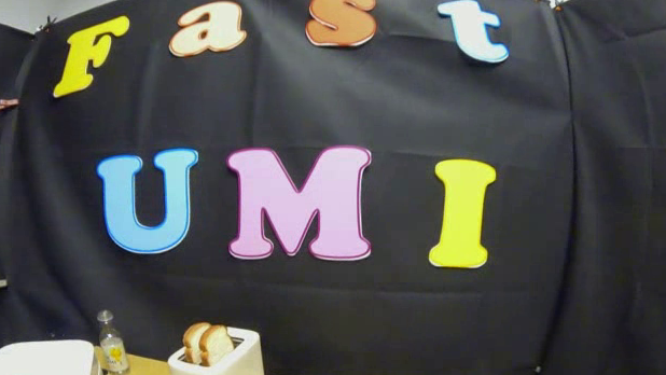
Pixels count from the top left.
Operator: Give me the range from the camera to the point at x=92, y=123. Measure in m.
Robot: About 0.831 metres
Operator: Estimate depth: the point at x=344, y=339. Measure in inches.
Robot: About 32.1 inches
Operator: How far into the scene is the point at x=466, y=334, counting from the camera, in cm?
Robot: About 81.5 centimetres
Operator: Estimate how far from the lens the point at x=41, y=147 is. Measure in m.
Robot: About 0.801 metres
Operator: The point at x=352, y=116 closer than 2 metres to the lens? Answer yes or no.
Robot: Yes
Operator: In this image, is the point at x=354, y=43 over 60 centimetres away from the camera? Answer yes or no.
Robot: Yes
